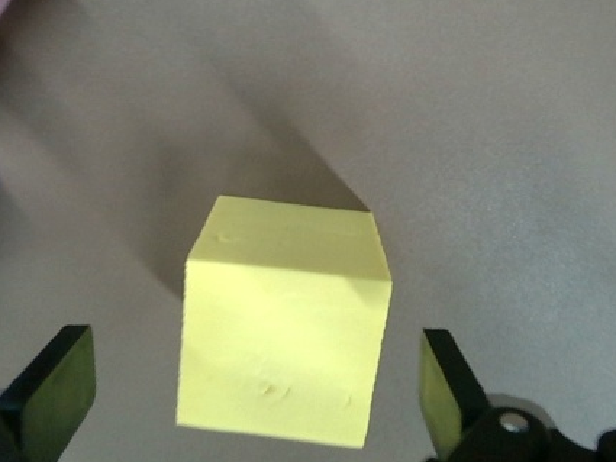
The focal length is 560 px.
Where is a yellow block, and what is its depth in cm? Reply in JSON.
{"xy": [283, 320], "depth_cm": 17.3}
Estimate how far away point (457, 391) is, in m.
0.12
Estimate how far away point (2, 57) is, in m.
0.22
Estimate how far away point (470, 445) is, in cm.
9.8
